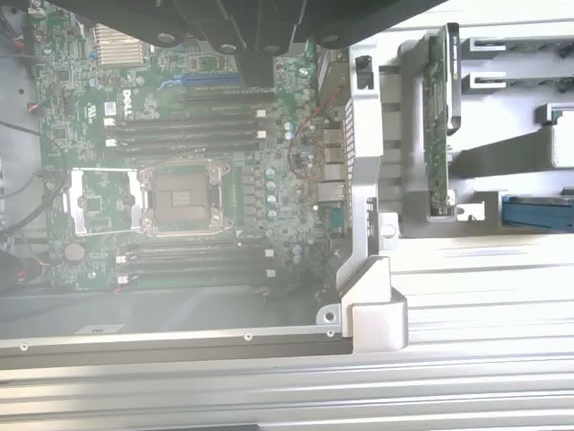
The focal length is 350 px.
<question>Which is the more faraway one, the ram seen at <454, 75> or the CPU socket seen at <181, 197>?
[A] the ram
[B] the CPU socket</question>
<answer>[B]</answer>
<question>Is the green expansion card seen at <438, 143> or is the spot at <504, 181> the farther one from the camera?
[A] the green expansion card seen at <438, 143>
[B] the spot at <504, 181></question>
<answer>[B]</answer>
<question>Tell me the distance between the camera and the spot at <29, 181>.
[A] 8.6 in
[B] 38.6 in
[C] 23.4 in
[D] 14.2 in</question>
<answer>[D]</answer>
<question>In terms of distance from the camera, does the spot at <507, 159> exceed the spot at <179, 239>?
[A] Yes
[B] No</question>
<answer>[B]</answer>
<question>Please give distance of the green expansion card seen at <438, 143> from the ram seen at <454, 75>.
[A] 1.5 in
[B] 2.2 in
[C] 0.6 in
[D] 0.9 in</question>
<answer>[B]</answer>
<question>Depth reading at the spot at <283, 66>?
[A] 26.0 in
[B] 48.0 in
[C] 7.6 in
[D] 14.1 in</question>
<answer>[D]</answer>
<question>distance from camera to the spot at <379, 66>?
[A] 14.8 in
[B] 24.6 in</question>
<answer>[A]</answer>
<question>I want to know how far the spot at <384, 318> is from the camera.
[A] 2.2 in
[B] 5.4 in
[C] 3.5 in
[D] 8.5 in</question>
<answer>[D]</answer>
